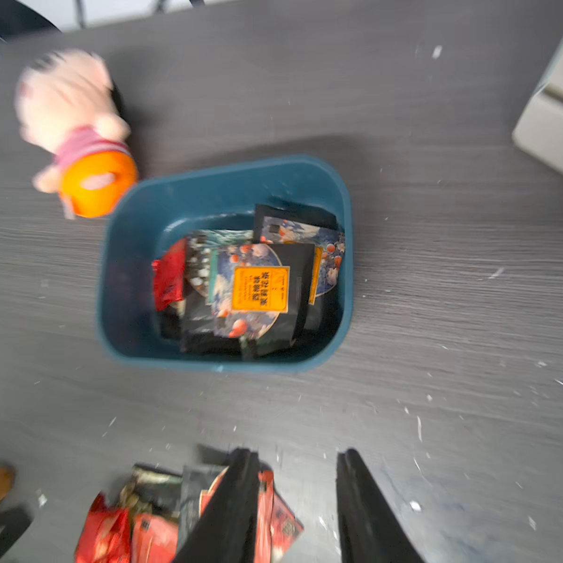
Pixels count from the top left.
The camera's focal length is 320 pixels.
Should the camera pan left to bring the red sachet at x=105, y=540 to the centre of the shot? Answer: yes
From the camera's view, which way would the red sachet at x=105, y=540 have to be slid to move it toward the gripper, right or left? Answer: right
